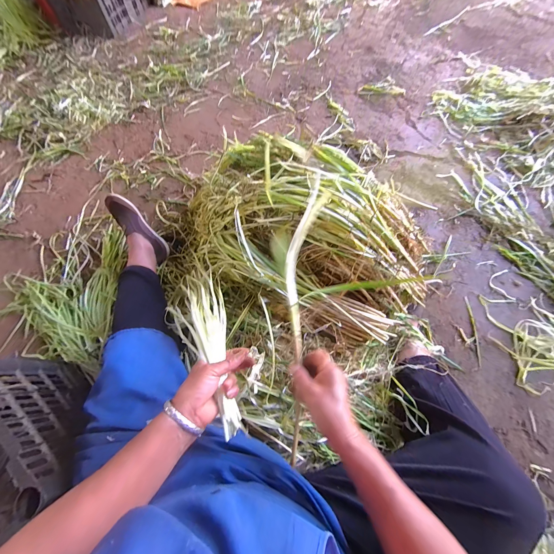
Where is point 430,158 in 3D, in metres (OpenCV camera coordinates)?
(0.660, -0.509, 1.056)

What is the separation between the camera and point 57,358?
679 millimetres

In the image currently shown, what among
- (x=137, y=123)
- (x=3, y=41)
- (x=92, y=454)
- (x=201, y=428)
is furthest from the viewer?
(x=3, y=41)

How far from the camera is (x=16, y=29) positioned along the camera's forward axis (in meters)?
1.488

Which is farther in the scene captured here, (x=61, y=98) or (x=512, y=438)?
(x=61, y=98)

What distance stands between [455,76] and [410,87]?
289mm

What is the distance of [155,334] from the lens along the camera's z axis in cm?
55.2

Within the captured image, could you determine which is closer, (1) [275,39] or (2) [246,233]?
(2) [246,233]

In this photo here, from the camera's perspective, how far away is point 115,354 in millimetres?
474

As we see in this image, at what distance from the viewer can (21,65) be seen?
140.1 cm

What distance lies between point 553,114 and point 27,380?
2038 mm

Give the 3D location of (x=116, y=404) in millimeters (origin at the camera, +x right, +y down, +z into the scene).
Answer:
(-281, 224, 429)

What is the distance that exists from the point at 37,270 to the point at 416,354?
3.818ft

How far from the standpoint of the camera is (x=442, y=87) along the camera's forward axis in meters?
1.283

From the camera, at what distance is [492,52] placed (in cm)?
145.2

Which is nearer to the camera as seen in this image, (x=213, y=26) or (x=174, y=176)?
(x=174, y=176)

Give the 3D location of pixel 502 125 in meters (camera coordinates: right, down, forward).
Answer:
(1.030, -0.693, 1.119)

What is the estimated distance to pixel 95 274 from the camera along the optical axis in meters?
0.792

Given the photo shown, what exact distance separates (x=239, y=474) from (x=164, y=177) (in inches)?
40.59

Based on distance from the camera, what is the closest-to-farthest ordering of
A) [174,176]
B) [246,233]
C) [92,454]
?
1. [92,454]
2. [246,233]
3. [174,176]

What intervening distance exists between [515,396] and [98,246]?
1.366 m

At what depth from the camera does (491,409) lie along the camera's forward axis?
0.666 metres

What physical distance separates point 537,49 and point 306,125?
156.6 cm
